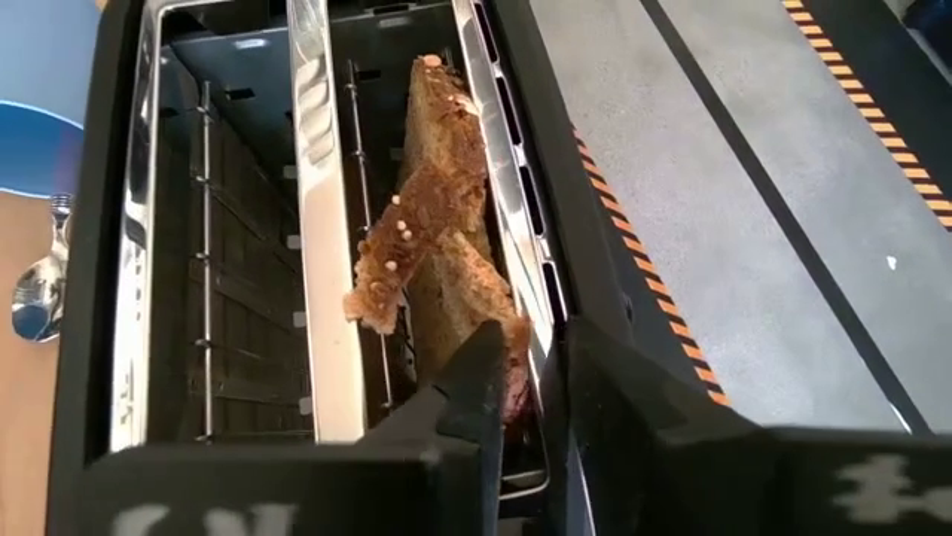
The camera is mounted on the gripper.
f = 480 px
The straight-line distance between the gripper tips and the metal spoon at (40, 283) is 274 mm.
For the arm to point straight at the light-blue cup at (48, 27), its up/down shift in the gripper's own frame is 83 mm up.
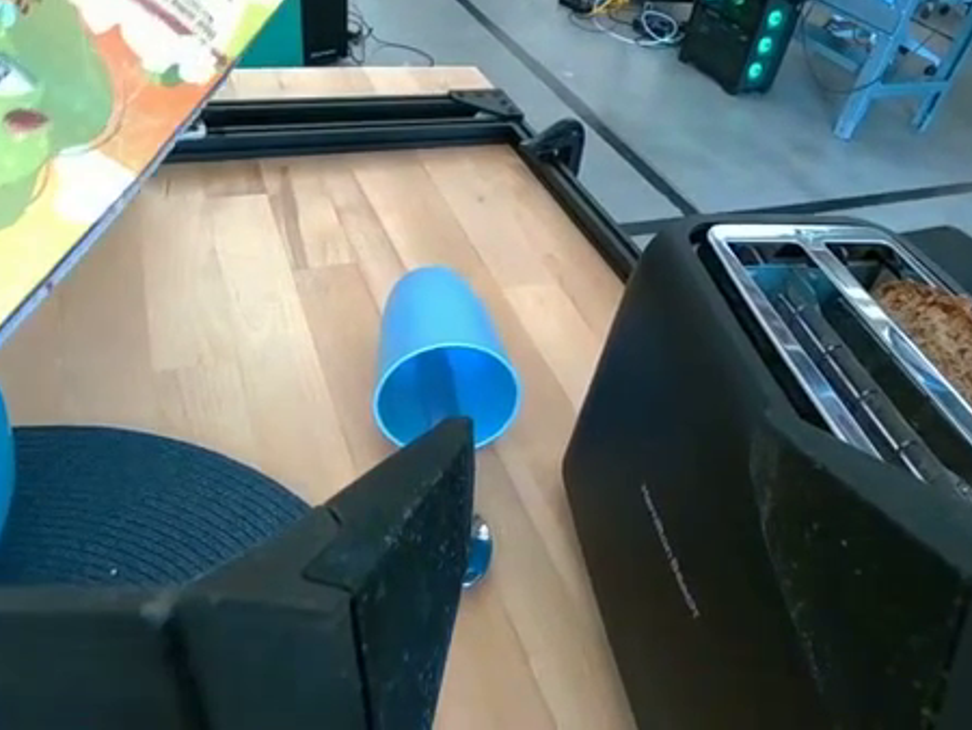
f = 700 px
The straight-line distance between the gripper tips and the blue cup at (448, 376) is 321 mm.
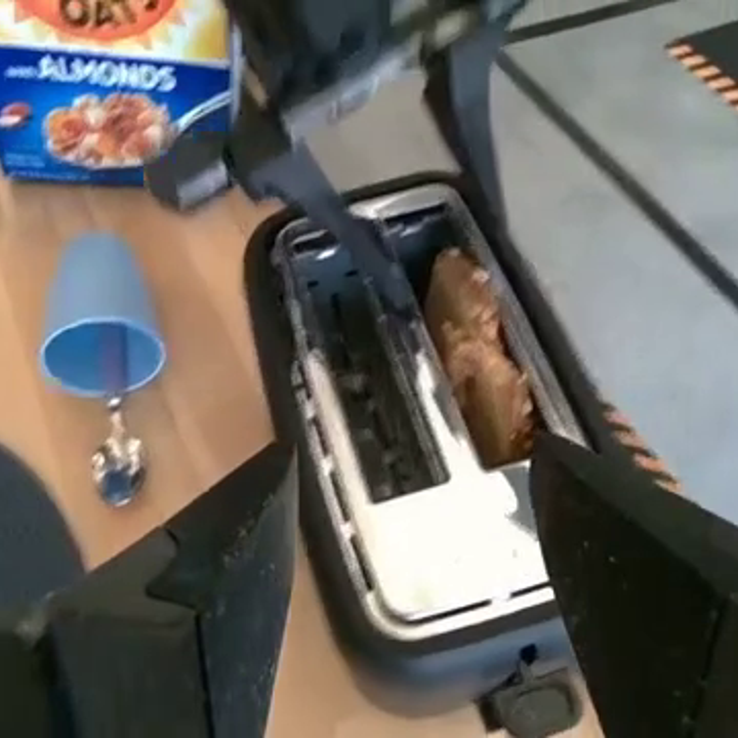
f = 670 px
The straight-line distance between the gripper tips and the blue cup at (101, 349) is 411 mm.
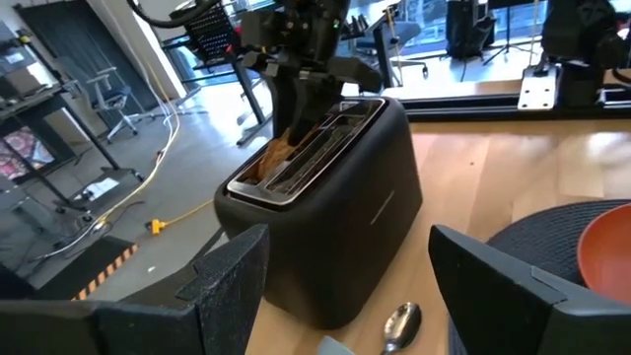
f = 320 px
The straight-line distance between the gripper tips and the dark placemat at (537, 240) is 358 mm.
